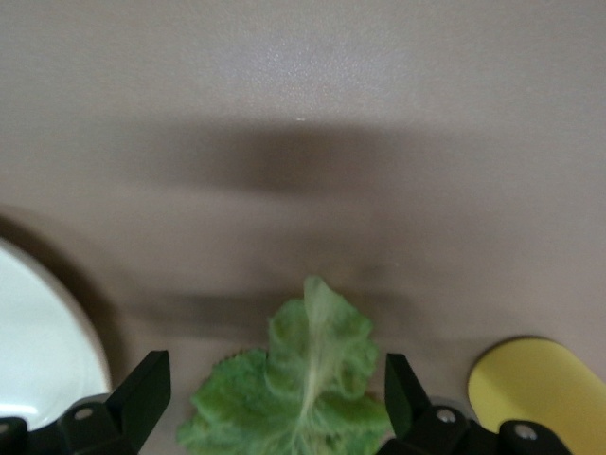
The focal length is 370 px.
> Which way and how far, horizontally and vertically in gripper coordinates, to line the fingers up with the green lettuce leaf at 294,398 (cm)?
0.5 cm right / 3.6 cm down
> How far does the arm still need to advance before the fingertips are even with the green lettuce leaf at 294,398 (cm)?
About 3.0 cm
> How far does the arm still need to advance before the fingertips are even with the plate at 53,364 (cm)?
About 4.3 cm
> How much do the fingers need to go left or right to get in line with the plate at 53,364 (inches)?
5.2 in left
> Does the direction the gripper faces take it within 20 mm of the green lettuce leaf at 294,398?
Nope
